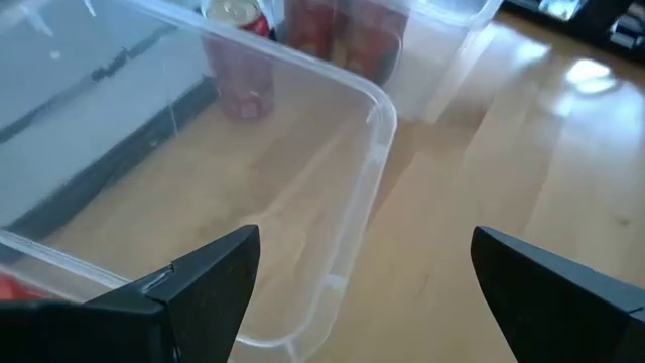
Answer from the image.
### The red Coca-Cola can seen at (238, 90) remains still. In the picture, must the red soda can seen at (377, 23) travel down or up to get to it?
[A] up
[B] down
B

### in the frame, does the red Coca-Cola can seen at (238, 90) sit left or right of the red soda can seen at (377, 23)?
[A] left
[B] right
A

